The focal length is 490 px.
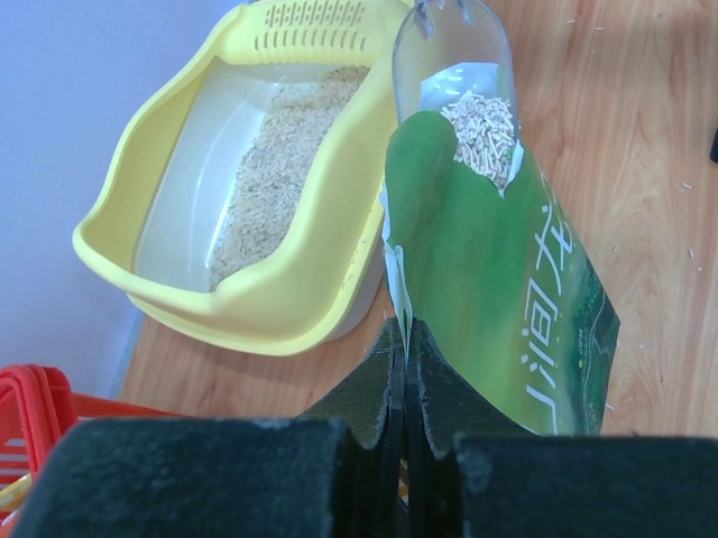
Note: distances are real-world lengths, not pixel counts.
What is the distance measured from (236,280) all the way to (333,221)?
0.084m

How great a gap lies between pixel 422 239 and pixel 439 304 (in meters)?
0.023

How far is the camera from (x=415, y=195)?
0.501 ft

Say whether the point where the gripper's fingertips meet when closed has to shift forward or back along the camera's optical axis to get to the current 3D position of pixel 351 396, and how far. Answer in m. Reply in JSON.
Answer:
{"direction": "back", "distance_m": 0.060}

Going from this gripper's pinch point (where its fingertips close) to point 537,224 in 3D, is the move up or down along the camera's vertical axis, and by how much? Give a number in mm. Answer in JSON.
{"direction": "up", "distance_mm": 40}

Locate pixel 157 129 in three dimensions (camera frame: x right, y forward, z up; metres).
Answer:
(-0.200, 0.510, 0.140)

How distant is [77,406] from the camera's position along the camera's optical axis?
0.314m

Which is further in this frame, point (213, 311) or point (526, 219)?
point (213, 311)

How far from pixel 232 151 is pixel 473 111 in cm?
43.7

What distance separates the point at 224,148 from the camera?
593 millimetres

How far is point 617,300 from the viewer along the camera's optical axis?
14.51 inches

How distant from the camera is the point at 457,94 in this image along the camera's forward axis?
224mm

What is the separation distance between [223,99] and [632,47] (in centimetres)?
43.2

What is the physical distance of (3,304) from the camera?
1.730 ft

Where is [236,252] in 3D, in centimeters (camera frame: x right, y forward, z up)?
(-13.6, 56.3, 1.8)

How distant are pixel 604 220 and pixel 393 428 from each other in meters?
0.383

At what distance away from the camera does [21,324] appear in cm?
54.4

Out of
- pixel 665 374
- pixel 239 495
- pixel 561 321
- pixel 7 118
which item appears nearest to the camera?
pixel 239 495

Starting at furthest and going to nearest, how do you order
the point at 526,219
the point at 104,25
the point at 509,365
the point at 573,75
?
the point at 104,25
the point at 573,75
the point at 526,219
the point at 509,365

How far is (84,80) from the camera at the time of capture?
0.565 meters

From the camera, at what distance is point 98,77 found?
57.6 cm

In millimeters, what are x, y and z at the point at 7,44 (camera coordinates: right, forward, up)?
(-335, 502, 216)

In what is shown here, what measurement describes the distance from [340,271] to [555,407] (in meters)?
0.211

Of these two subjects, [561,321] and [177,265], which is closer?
[561,321]

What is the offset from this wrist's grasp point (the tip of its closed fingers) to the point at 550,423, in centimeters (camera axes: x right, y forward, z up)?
(7.1, 6.0, -5.0)

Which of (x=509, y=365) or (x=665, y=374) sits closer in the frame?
(x=509, y=365)

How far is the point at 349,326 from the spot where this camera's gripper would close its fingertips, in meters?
0.293
